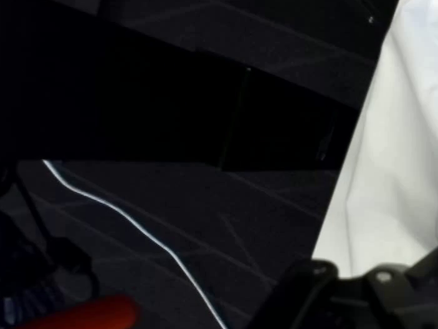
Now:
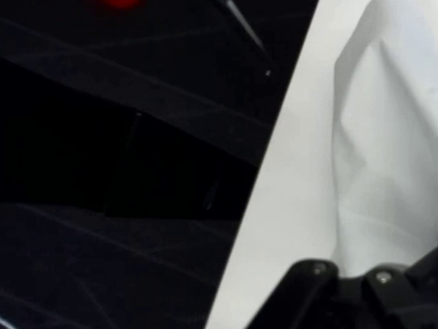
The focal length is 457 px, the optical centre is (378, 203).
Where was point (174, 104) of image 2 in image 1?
[298, 50]
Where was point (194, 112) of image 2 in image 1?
[316, 58]
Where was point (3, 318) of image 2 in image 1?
[166, 243]
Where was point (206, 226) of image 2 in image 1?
[327, 170]
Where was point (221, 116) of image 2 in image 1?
[341, 61]
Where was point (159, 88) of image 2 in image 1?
[285, 35]
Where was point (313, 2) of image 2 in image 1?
out of view
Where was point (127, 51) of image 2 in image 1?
out of view
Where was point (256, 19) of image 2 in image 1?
out of view
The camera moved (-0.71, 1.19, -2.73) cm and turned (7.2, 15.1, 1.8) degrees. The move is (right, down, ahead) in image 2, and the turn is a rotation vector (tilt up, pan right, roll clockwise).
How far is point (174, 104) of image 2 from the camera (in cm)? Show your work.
Same point in image 1: (298, 50)
Lens distortion: small
With the camera's turn undone = (298, 50) rotated by (-7.2, -15.1, -1.8) degrees = (166, 106)
Disparity in x = 166 - 174 = -8 px, too small to triangulate
Estimated depth ≈ 107.0 cm
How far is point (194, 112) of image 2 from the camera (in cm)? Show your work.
Same point in image 1: (316, 58)
Lens distortion: small
With the camera's turn undone = (316, 58) rotated by (-7.2, -15.1, -1.8) degrees = (186, 115)
Disparity in x = 186 - 194 = -8 px, too small to triangulate
Estimated depth ≈ 107.1 cm
